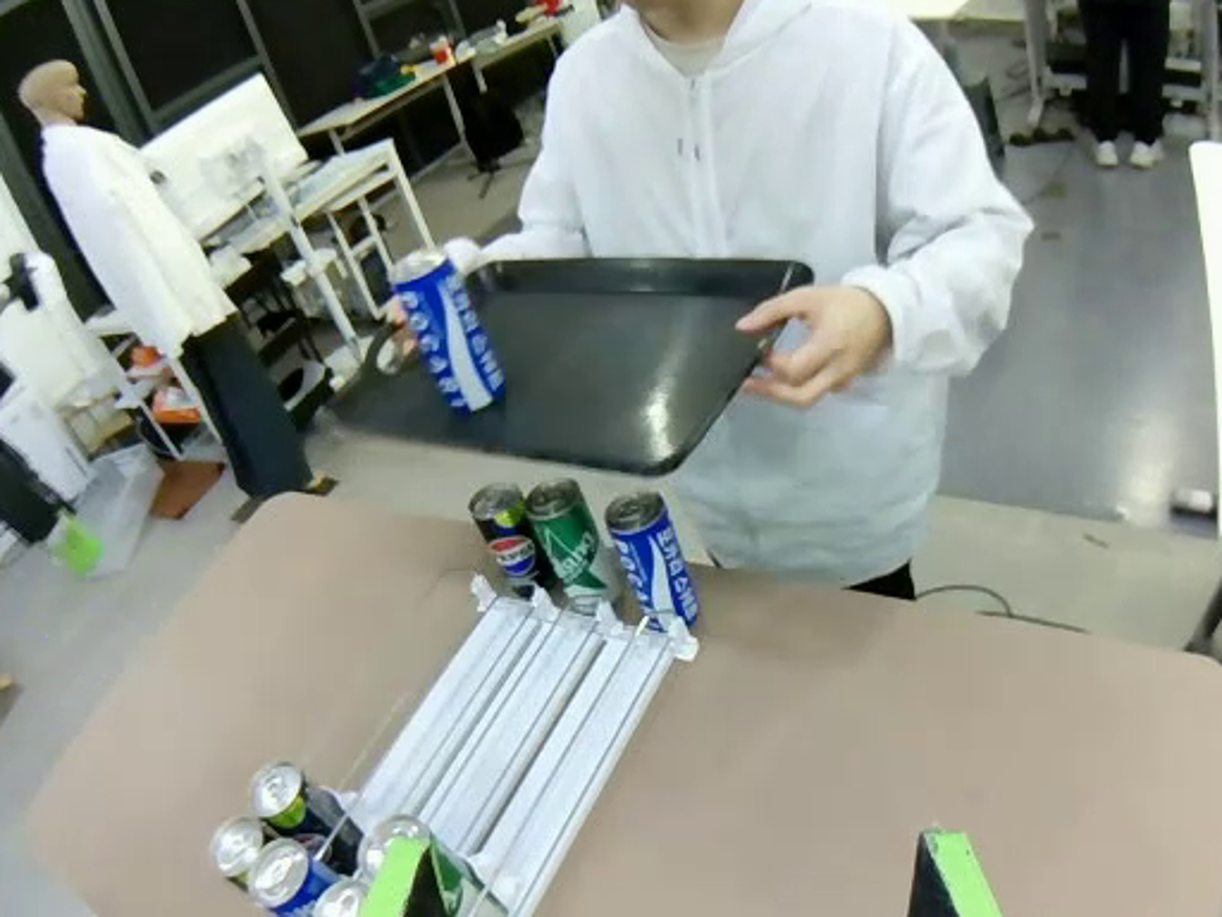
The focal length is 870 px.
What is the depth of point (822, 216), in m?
0.680
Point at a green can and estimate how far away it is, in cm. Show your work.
Position in the image: (562, 517)
Edge pixels: (545, 482), (602, 600)
Apparent size = √((602 − 545)² + (600 − 482)²) = 131 px
Real size ≈ 12.1 cm
Depth = focal length × real size / apparent size = 870 × 12.1 / 131 = 80.4 cm
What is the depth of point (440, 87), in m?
4.495
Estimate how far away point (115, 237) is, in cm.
174.7
